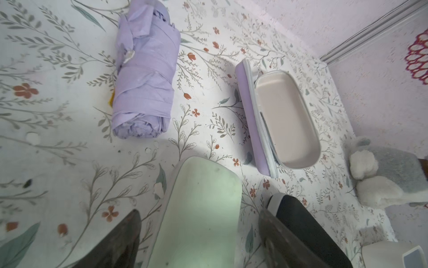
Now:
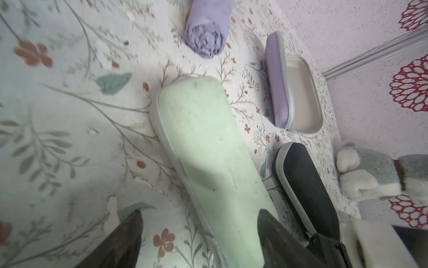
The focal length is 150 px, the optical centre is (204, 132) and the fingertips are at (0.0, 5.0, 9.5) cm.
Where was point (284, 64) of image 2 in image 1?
[256, 105]
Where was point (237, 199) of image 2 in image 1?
out of view
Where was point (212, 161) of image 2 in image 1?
out of view
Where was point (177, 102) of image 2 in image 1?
out of view
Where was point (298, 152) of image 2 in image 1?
[291, 209]
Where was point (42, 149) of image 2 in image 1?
out of view
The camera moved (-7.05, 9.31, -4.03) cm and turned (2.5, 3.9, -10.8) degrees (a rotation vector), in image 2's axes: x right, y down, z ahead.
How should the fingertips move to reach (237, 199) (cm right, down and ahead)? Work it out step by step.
In image 1: out of view, so can't triangulate
Depth by eye ≈ 13.3 cm
Right of the camera ≈ 3.0 cm
Down from the camera ≈ 5.5 cm
From the fingertips = (right, down, depth) − fingertips = (3.0, 5.5, 13.3) − (0.0, 5.0, 9.5) = (3.0, 0.5, 3.8) cm
Would closing now pinch that exact spot? no
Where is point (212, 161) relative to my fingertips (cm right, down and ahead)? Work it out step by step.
In image 1: out of view, so can't triangulate
Depth by eye ≈ 12.8 cm
Right of the camera ≈ 0.7 cm
Down from the camera ≈ 2.3 cm
From the fingertips = (right, down, depth) − fingertips = (0.7, 2.3, 12.8) − (0.0, 5.0, 9.5) = (0.7, -2.7, 3.3) cm
Would closing now pinch that exact spot? no
